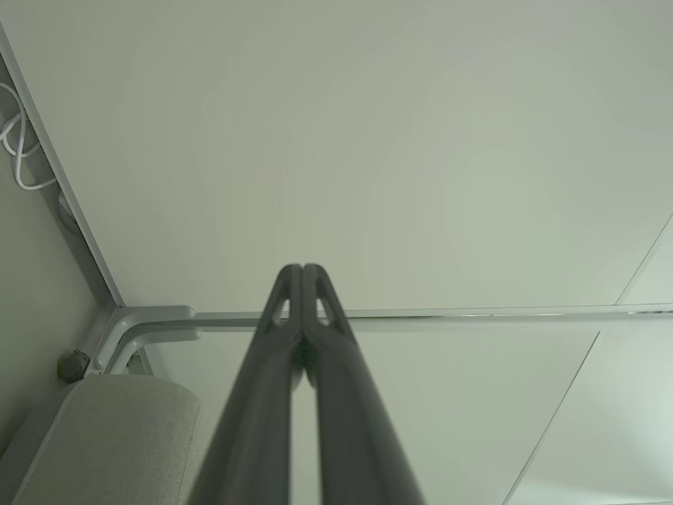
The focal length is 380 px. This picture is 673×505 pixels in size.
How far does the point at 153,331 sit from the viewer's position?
0.928 m

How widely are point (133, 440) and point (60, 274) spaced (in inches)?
16.82

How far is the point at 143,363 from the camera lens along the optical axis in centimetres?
102.5

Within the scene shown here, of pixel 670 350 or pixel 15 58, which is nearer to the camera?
pixel 15 58

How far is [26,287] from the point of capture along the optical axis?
0.667 metres

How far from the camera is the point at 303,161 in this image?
0.676 metres

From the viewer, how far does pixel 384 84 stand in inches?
23.74

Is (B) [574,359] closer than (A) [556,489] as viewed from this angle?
Yes

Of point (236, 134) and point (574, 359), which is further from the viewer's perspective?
point (574, 359)

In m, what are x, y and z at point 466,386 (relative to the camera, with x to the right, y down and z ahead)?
(0.370, 0.381, 1.098)

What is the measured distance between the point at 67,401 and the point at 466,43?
86.0 centimetres

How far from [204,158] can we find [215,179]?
44 millimetres

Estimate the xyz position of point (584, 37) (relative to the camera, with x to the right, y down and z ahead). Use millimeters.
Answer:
(375, -325, 572)

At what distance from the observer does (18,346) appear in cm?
64.2

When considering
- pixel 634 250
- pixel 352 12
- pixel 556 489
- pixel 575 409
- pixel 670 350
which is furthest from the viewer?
pixel 556 489

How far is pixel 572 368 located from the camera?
1.058 meters

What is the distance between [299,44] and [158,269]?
55.0cm

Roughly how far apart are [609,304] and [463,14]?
0.767 m

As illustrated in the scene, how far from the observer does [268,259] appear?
0.808 meters

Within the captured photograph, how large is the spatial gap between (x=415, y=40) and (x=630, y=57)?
1.122 feet

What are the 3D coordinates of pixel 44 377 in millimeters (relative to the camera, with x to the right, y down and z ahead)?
(-575, 248, 704)

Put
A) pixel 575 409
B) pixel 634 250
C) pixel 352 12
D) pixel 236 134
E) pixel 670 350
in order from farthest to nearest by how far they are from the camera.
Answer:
pixel 575 409, pixel 670 350, pixel 634 250, pixel 236 134, pixel 352 12

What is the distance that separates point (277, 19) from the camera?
540mm
